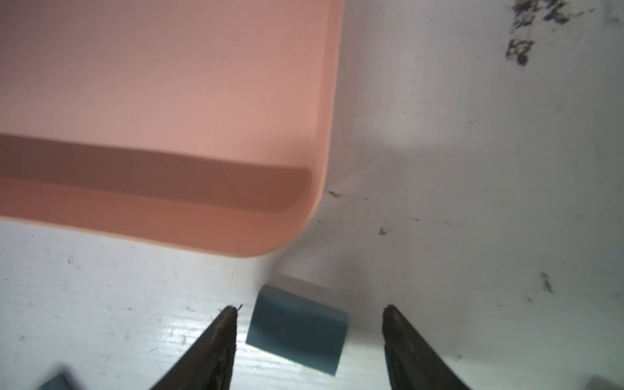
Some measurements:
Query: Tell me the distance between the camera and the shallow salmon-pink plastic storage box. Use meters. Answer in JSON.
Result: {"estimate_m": 0.11}
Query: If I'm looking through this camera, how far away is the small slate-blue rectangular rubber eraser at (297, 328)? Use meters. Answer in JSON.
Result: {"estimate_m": 0.10}
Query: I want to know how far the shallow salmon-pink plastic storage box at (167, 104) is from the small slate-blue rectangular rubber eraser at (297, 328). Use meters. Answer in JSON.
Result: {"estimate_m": 0.12}
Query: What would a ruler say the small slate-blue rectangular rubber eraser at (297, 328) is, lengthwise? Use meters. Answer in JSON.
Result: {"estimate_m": 0.04}
